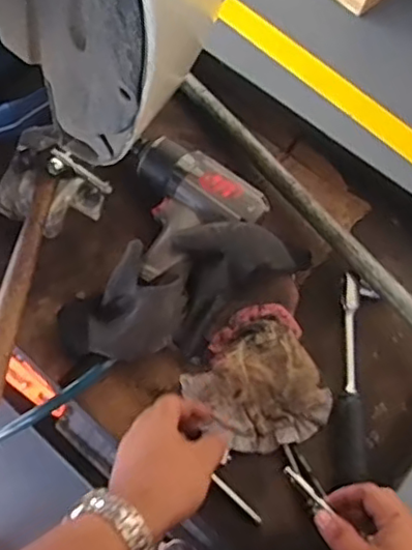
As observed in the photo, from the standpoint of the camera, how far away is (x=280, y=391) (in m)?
0.690

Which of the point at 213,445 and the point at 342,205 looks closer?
the point at 213,445

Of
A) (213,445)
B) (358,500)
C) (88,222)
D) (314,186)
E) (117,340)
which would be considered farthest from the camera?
(314,186)

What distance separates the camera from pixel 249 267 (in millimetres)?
707

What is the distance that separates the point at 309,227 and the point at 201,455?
363mm

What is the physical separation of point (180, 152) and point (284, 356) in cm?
26.1

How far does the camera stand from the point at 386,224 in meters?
0.825

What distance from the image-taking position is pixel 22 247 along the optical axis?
684mm

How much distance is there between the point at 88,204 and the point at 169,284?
16.8 cm

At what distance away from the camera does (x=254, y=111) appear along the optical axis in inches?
33.17

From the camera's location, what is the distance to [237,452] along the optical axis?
0.682 metres

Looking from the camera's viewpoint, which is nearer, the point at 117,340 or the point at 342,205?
the point at 117,340

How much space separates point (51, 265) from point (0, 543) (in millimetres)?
854

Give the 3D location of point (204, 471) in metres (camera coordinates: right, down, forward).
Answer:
(-0.003, 0.144, 0.492)

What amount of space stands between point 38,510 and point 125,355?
0.912 m

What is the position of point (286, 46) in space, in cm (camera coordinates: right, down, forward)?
(23.1, -67.1, 187.9)

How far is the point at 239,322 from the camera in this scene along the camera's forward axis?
71.1 centimetres

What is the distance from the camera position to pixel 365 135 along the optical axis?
1.916 meters

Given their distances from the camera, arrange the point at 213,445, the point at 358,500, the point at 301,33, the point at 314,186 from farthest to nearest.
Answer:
the point at 301,33 → the point at 314,186 → the point at 358,500 → the point at 213,445

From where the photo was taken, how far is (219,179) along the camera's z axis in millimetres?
730

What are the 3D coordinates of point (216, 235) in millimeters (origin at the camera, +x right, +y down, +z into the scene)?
(10, -44, 700)

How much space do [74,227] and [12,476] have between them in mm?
862
